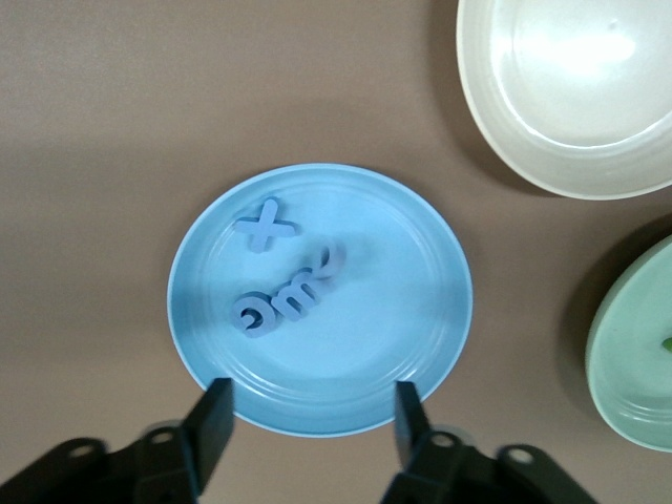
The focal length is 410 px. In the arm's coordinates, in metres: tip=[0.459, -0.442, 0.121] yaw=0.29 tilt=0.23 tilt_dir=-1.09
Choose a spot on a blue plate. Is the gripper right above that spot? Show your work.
Blue plate: at (391, 320)
Spot straight below the gripper: (316, 295)
Error right in the image ≈ 0.052 m
Error up in the image ≈ -0.025 m
Image right, in the arm's axes = (cos(yaw), sin(yaw)) = (cos(0.29), sin(0.29)) = (0.958, 0.286)
Image up, in the arm's axes = (-sin(yaw), cos(yaw)) = (-0.286, 0.958)
Move = error right · image right + error up · image up = 0.052 · (0.958, 0.286) + (-0.025) · (-0.286, 0.958) = (0.057, -0.009) m
Goal = tip + move = (0.459, -0.442) + (0.057, -0.009) = (0.516, -0.451) m
Distance to move = √(0.057² + (-0.009)²) = 0.058 m
Lined up (within 0.02 m)? 0.058 ≥ 0.02, so no
